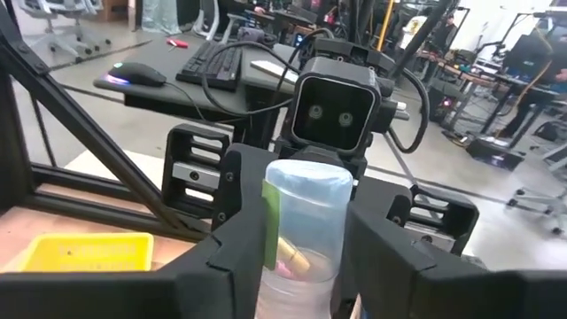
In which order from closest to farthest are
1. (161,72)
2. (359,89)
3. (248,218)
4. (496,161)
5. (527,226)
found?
(248,218), (359,89), (161,72), (527,226), (496,161)

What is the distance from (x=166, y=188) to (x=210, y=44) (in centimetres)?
97.7

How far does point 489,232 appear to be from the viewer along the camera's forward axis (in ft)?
7.389

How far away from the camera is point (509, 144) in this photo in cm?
359.4

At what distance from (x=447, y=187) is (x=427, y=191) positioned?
9.793 feet

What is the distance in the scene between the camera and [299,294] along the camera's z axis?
0.333 feet

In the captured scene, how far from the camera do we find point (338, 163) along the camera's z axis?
169 mm

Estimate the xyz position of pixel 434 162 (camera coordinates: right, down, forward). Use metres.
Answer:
(1.665, 0.017, 3.113)

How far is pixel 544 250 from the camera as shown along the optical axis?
2.237m

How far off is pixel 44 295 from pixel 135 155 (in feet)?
1.856

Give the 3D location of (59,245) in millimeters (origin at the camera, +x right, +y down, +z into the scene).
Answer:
(-236, 90, 303)

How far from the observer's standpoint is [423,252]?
0.066 m

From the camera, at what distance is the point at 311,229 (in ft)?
0.315

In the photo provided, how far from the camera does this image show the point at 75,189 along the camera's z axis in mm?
424

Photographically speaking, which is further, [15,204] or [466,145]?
[466,145]

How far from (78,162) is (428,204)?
0.520 m

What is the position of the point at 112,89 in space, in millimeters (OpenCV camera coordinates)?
(-374, -160, 635)

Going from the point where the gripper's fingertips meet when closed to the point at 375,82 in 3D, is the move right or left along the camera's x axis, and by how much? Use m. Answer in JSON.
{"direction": "right", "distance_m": 0.043}

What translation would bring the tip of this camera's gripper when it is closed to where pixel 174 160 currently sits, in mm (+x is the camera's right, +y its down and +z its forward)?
(-78, -19, 72)

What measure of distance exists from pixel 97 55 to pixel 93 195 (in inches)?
141.63

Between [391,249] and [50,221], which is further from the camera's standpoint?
[50,221]

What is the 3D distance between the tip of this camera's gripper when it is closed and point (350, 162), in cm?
8.0

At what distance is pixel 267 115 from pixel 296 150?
1.662 feet

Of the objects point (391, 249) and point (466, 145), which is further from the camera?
point (466, 145)

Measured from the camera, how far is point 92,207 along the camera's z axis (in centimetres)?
39.9

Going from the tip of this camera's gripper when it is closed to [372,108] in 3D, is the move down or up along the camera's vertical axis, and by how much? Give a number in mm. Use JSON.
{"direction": "up", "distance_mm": 48}

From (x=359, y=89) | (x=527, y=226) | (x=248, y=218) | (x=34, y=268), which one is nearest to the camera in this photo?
(x=248, y=218)
